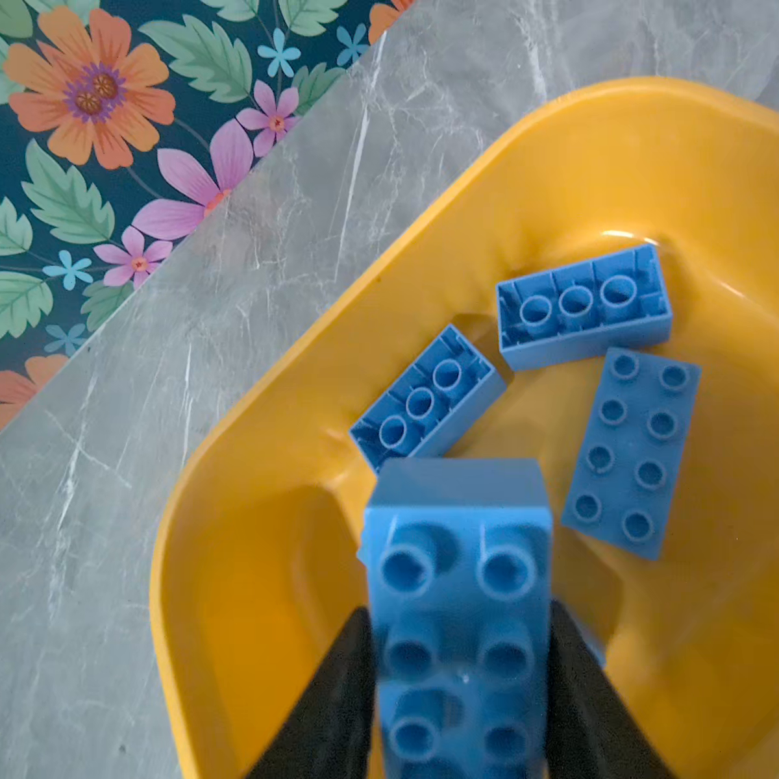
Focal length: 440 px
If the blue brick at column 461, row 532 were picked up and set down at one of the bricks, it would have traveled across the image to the right.
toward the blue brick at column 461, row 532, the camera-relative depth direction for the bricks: closer
